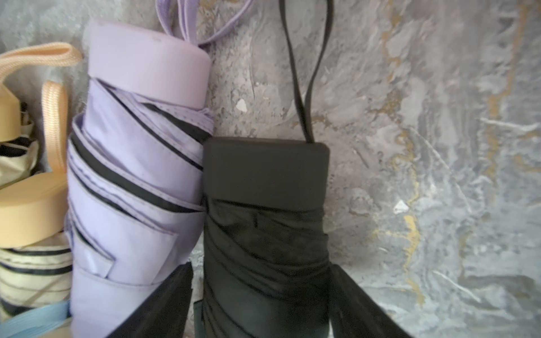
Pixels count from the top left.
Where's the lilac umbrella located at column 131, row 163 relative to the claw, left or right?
left
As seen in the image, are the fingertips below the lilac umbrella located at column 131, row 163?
yes
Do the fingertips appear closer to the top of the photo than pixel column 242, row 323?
yes
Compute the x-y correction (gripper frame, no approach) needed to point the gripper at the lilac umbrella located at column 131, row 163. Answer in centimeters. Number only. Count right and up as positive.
[-5.7, 5.2]
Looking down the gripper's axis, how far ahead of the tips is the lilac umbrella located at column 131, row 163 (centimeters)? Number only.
1.1
